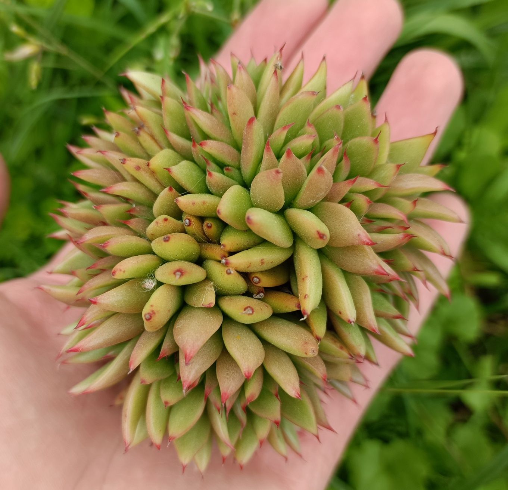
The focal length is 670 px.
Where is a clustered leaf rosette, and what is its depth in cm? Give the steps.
Pixel: (243, 253)
Edge pixels: (124, 439), (362, 79)
Apparent size = √((362 − 124)² + (439 − 79)²) = 432 px
Physical size ≈ 9.0 cm
Distance from the camera = focal length × physical size / apparent size = 670 × 9.0 / 432 = 14.0 cm
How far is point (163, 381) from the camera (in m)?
0.14
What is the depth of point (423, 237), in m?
0.14
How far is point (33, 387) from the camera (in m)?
0.16
